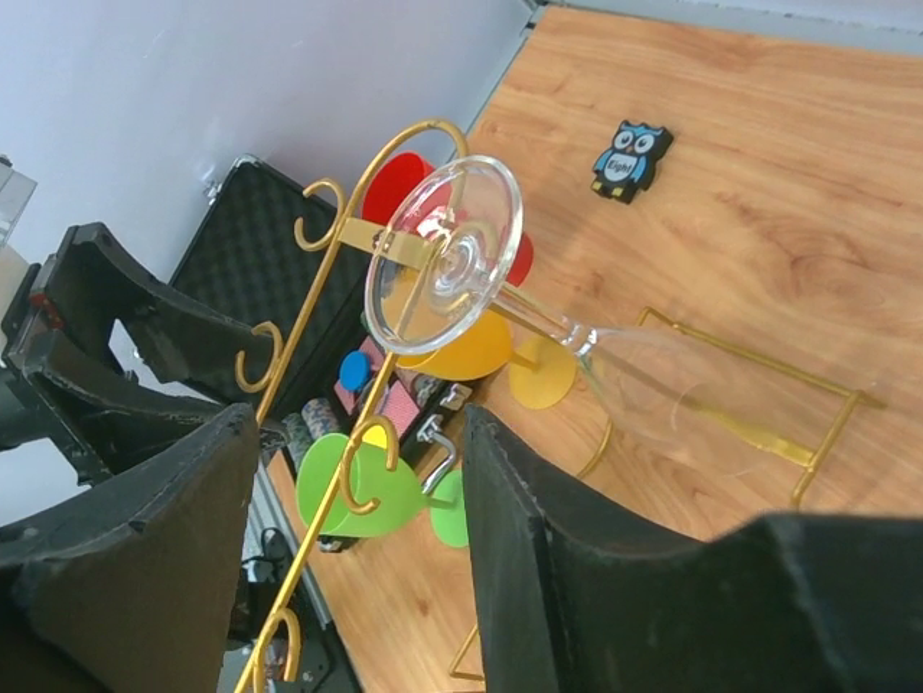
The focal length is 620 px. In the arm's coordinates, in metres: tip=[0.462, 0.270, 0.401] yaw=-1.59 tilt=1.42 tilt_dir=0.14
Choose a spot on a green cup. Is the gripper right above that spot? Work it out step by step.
Green cup: at (394, 487)
Going straight down, the gripper lands at: (811, 564)
Offset right in the picture ≈ -0.249 m
Offset up in the picture ≈ 0.074 m
Picture right, in the arm's axes = (cos(yaw), sin(yaw)) = (cos(-1.59), sin(-1.59)) = (-0.019, -1.000)
Picture up, in the arm's axes = (-sin(yaw), cos(yaw)) = (1.000, -0.019)
Move = offset right · picture right + offset up · picture up = -0.249 · (-0.019, -1.000) + 0.074 · (1.000, -0.019) = (0.079, 0.248) m
New position = tip + move = (0.462, 0.270) + (0.079, 0.248) = (0.541, 0.518) m
Length of the move = √(0.079² + 0.248²) = 0.260 m
Lined up (within 0.02 m)? 0.260 ≥ 0.02, so no
